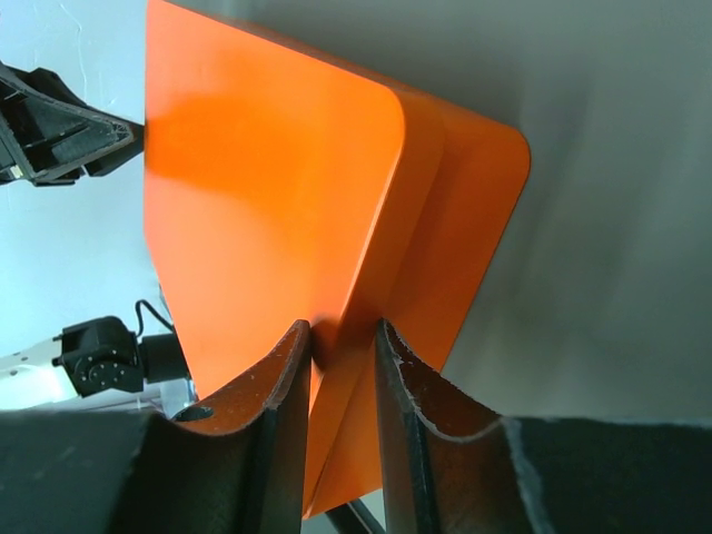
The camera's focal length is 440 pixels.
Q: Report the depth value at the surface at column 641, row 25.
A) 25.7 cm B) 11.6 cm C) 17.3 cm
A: B
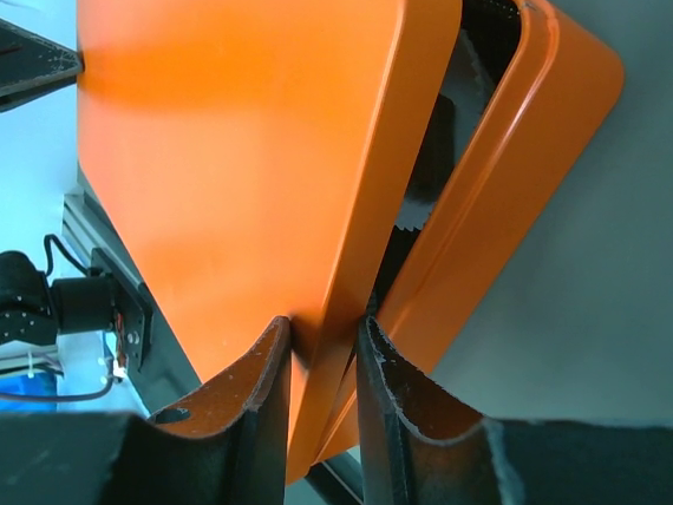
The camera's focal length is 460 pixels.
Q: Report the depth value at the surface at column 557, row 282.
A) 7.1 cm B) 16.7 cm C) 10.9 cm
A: B
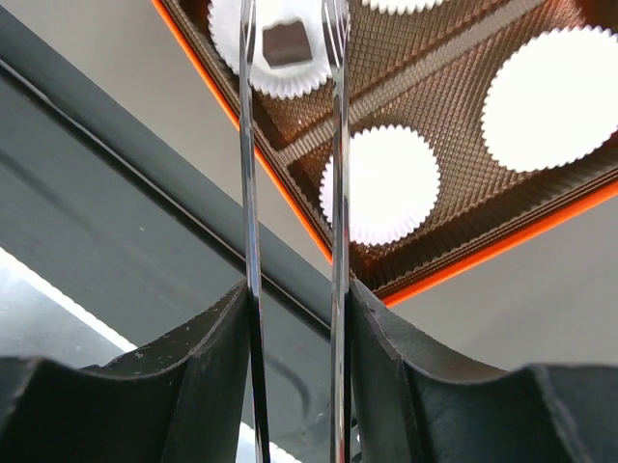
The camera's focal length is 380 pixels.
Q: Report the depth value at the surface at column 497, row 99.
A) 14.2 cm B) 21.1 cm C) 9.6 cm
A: B
